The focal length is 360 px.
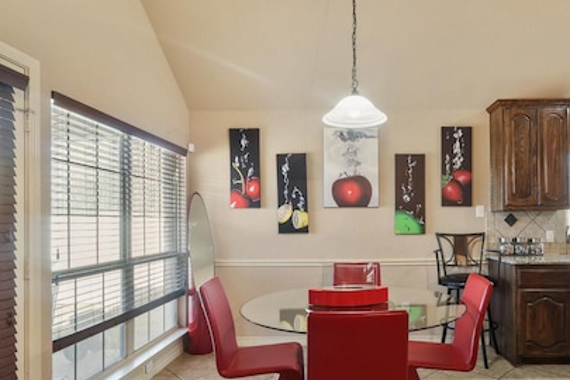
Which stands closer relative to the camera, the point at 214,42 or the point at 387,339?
the point at 387,339

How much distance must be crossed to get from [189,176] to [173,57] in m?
1.13

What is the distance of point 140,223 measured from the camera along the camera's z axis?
314cm

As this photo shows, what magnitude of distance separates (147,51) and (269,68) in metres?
0.99

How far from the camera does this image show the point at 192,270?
3.61m

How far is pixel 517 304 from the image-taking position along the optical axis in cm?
271

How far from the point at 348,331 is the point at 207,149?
2.93 metres

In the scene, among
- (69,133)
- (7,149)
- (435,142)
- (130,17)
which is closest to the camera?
(7,149)

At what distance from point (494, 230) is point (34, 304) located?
12.0 feet

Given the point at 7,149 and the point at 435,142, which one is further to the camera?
the point at 435,142

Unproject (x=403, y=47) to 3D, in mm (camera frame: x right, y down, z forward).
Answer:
(1060, -1248, 3132)

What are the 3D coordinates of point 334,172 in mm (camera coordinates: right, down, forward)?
(529, -171, 3660)

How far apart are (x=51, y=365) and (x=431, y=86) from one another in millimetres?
3554

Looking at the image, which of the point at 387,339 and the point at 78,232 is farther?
the point at 78,232

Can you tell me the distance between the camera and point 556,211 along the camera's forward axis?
3.24 meters

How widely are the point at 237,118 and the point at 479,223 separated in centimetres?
272

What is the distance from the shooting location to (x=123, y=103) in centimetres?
292

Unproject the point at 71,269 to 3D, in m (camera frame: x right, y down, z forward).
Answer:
(-1.27, 0.50, 2.42)

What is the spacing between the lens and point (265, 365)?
6.33 ft

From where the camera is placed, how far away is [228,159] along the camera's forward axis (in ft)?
12.7

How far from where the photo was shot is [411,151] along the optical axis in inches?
141

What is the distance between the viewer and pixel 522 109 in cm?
310

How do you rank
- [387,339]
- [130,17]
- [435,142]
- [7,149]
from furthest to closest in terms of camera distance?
[435,142], [130,17], [7,149], [387,339]
